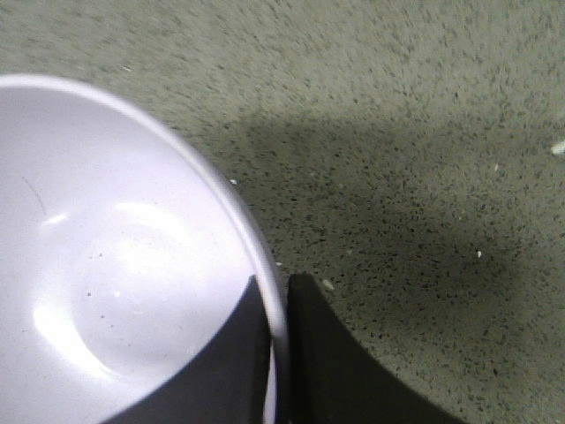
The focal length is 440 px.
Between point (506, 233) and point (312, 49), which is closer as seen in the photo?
point (506, 233)

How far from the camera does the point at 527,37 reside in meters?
0.269

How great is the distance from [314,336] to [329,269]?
16.7 centimetres

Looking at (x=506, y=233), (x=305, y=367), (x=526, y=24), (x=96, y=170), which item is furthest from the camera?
(x=526, y=24)

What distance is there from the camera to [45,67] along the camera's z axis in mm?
282

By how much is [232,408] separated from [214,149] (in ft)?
0.705

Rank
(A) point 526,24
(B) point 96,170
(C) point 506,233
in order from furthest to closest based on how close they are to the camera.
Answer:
(A) point 526,24, (C) point 506,233, (B) point 96,170

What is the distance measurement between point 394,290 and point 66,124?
18.5cm

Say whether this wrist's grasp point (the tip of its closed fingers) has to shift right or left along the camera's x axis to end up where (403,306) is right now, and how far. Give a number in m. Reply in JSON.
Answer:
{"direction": "right", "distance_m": 0.067}

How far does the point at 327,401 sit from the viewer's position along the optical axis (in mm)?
63

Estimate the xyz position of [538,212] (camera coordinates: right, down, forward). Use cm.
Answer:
(14.4, 0.8, 25.0)

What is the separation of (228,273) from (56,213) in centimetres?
6.6

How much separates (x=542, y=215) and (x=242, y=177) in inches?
6.78

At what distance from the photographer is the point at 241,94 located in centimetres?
27.1

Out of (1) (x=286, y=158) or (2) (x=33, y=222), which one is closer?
(2) (x=33, y=222)

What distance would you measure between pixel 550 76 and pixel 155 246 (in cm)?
24.9

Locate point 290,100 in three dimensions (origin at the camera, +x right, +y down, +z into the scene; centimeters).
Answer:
(0.5, -6.0, 26.9)

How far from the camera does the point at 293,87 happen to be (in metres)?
0.270

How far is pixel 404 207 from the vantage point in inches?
10.01

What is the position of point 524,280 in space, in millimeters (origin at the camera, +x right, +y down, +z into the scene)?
(133, 45, 244)

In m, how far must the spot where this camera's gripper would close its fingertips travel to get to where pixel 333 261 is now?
0.133

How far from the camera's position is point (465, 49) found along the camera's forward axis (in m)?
0.270

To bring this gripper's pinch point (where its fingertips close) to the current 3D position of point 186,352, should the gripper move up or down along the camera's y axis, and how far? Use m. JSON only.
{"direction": "down", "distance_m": 0.023}

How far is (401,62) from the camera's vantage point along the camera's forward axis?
0.888 feet

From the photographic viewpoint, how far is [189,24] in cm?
28.2

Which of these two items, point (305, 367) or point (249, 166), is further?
point (249, 166)

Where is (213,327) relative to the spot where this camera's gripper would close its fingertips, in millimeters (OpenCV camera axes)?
(-23, 14, 28)
